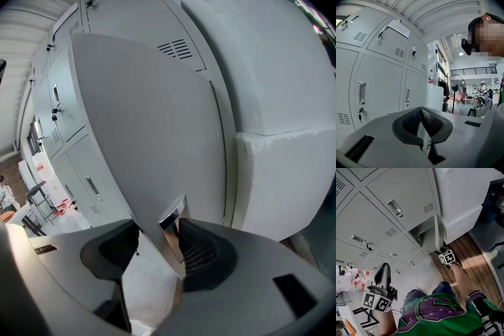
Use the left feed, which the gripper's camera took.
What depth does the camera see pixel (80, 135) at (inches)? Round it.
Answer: 11 in
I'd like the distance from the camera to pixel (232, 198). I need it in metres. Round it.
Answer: 0.29 m
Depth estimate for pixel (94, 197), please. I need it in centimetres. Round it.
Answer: 40 cm
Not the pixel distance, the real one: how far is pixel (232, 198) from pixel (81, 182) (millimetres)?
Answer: 639 mm
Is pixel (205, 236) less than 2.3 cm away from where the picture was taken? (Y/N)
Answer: N
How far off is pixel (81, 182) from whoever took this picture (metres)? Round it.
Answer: 0.37 m
